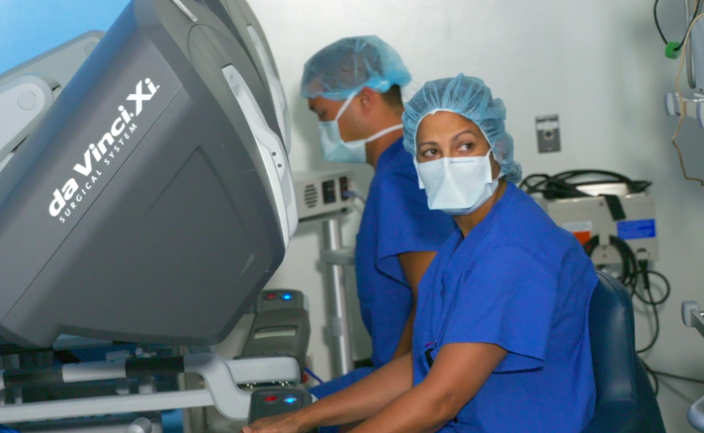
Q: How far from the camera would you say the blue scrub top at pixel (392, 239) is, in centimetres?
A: It's about 261.5 centimetres away.
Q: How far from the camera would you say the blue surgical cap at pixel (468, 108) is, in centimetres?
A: It's about 234.2 centimetres away.
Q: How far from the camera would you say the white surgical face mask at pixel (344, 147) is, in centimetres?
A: It's about 294.9 centimetres away.
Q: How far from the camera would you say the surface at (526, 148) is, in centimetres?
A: It's about 354.3 centimetres away.
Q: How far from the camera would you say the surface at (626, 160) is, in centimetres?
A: It's about 353.2 centimetres away.
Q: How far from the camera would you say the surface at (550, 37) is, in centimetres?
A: It's about 349.7 centimetres away.
